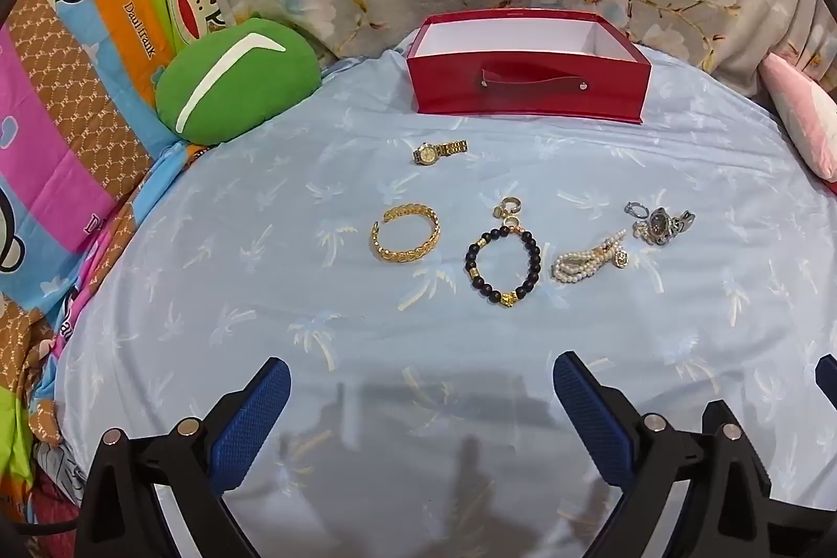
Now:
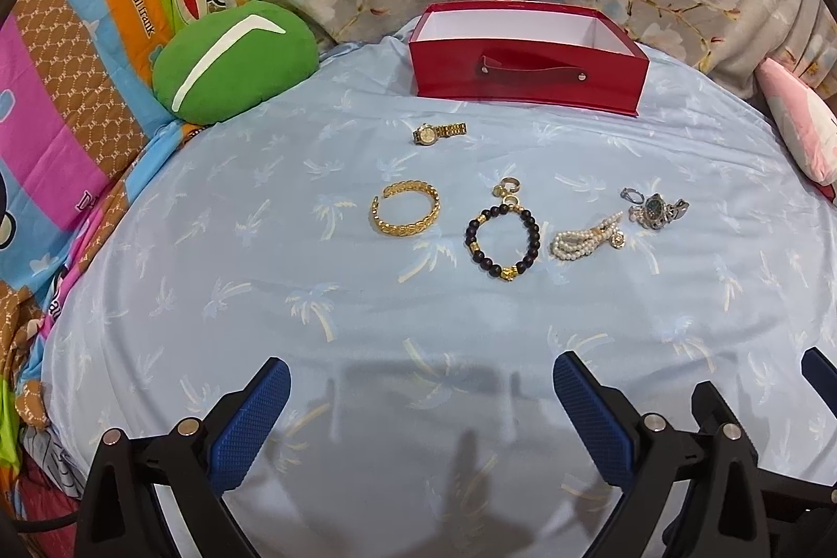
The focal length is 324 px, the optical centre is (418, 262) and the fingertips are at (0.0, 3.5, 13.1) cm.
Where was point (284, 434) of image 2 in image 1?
[288, 458]
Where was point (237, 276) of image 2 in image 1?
[242, 302]
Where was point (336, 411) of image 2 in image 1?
[338, 435]
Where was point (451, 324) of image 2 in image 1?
[450, 352]
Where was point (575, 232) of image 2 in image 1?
[576, 253]
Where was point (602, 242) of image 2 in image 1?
[605, 262]
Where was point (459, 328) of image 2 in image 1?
[458, 356]
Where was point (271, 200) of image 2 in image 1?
[274, 225]
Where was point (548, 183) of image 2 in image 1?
[550, 202]
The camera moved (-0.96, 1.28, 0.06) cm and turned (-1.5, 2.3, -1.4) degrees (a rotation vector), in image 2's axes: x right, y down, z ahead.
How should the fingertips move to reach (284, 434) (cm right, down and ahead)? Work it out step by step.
Same point in image 1: (288, 458)
Lens distortion: too large to triangulate
Depth ≈ 16.4 cm
Right of the camera ≈ -8.2 cm
Down from the camera ≈ 10.5 cm
Offset = (right, down, depth) − fingertips = (-8.2, 10.5, 16.4) − (0.0, 3.5, 13.1) = (-8.2, 7.0, 3.3) cm
Between the fingers? no
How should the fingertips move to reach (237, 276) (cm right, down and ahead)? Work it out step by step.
Same point in image 1: (242, 302)
Lens distortion: too large to triangulate
Depth ≈ 24.5 cm
Right of the camera ≈ -15.5 cm
Down from the camera ≈ 1.2 cm
Offset = (right, down, depth) − fingertips = (-15.5, 1.2, 24.5) − (0.0, 3.5, 13.1) = (-15.5, -2.3, 11.4) cm
Between the fingers? no
